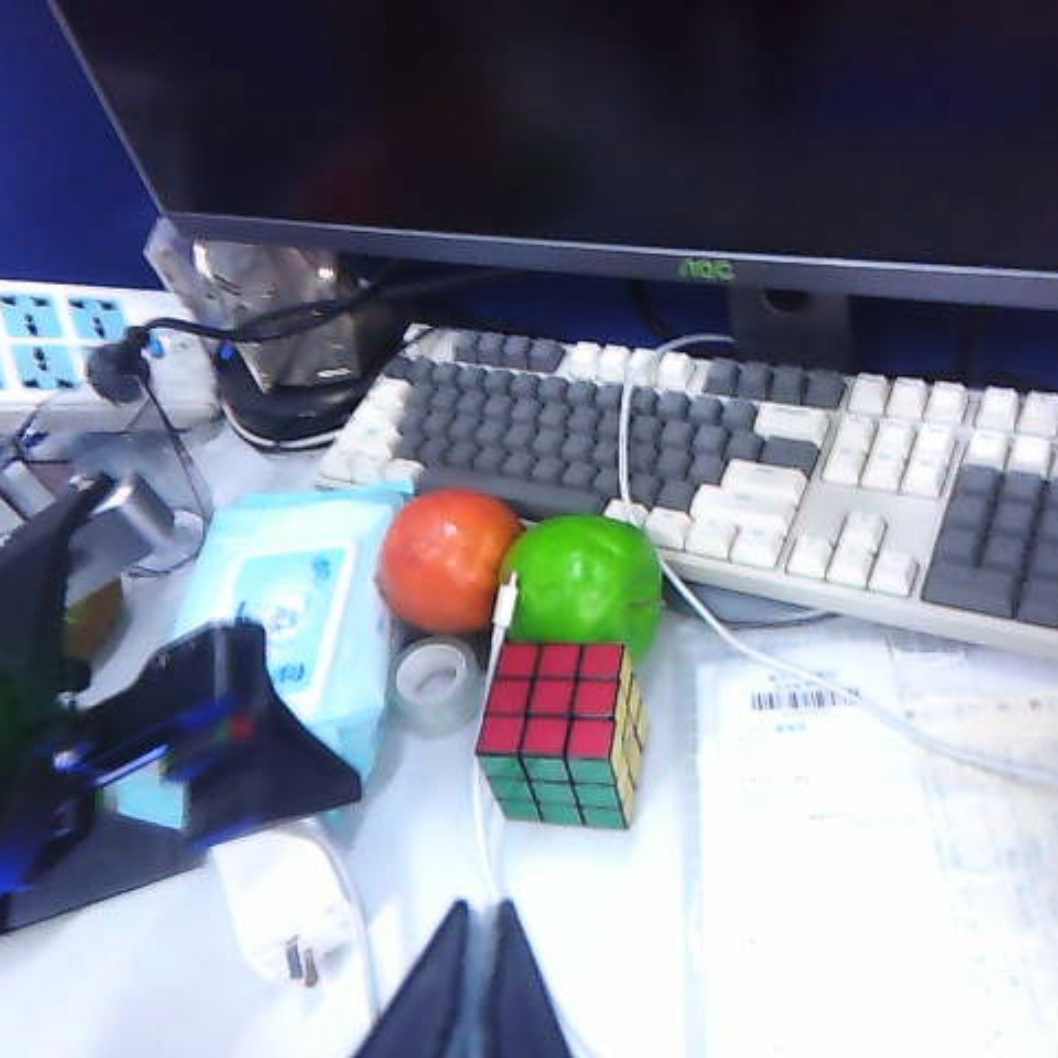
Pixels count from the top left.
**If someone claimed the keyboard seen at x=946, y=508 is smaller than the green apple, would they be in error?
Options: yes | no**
yes

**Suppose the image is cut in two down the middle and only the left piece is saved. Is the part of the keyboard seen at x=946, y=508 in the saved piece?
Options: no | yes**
no

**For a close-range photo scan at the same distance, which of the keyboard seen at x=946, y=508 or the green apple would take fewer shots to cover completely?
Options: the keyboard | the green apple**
the green apple

